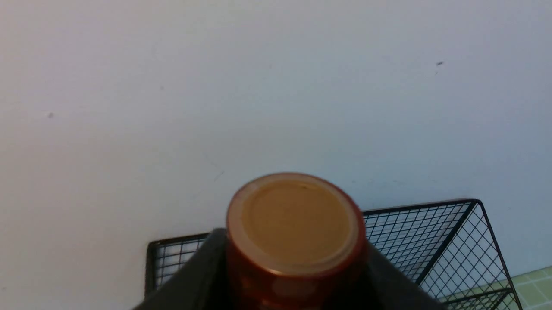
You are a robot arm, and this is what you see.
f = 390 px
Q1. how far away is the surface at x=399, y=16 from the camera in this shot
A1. 0.245 m

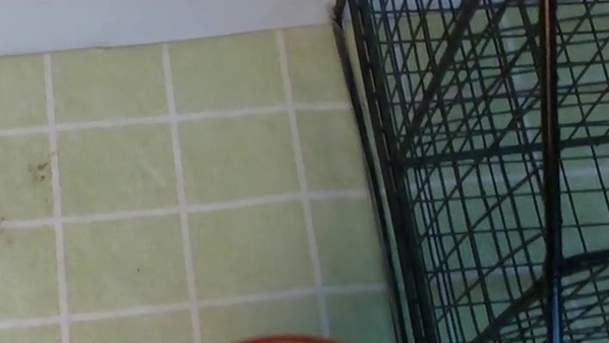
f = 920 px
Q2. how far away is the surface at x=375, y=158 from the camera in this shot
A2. 0.370 m

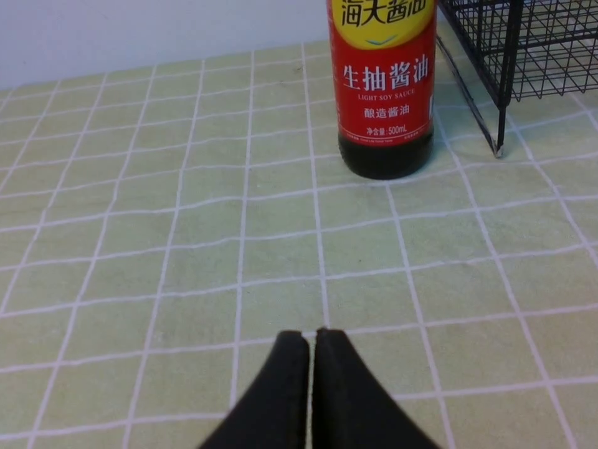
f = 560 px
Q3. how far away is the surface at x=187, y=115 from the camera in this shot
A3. 0.475 m

